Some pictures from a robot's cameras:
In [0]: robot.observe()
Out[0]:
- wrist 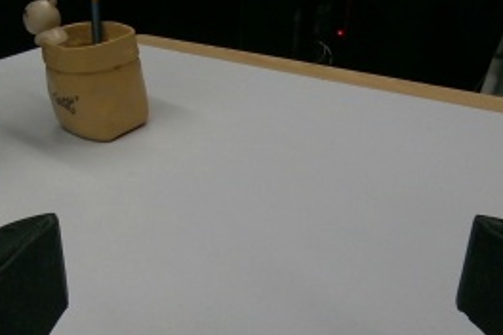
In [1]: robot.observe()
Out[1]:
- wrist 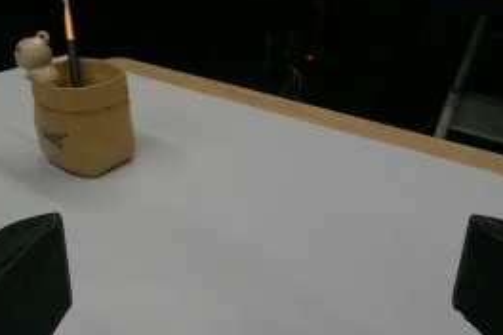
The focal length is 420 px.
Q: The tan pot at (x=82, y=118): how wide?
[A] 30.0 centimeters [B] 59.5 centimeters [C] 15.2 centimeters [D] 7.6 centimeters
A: [D] 7.6 centimeters
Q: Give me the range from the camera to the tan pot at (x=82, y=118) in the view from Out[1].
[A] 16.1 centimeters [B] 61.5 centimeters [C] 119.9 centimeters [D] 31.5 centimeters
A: [D] 31.5 centimeters
